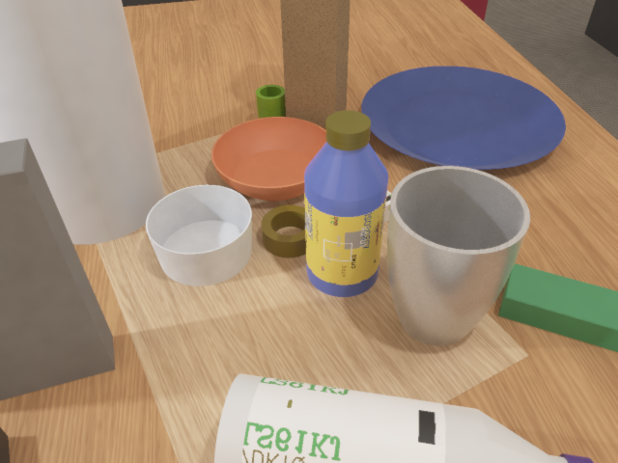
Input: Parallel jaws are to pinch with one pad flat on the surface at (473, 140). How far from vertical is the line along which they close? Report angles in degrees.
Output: 0
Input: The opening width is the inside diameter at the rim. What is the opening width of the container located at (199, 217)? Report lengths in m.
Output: 0.085
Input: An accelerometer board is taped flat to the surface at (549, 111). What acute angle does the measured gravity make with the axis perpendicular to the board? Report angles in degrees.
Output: 33
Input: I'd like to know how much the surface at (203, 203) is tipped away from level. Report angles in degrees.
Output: 85
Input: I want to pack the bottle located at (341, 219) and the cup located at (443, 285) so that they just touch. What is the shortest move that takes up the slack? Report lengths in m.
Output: 0.012
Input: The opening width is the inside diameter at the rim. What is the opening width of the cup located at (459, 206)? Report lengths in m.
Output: 0.080
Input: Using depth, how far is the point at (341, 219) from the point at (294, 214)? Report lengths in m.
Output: 0.115
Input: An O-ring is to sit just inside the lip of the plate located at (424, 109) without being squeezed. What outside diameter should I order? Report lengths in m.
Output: 0.220
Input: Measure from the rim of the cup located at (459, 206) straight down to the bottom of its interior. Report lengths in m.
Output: 0.111
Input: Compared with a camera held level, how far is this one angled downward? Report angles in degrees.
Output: 43
